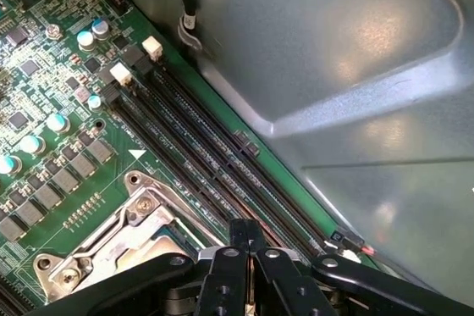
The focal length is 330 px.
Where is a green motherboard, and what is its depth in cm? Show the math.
Location: (163, 126)
Opposite edges: (2, 273), (205, 83)
Span in the image = √((205 - 2)² + (273 - 83)²) = 278 px
True span ≈ 13.3 cm
Depth = focal length × true span / span in the image = 330 × 13.3 / 278 = 15.8 cm
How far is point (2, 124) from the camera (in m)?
0.157
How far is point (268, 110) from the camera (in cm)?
16.5
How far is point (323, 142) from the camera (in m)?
0.136
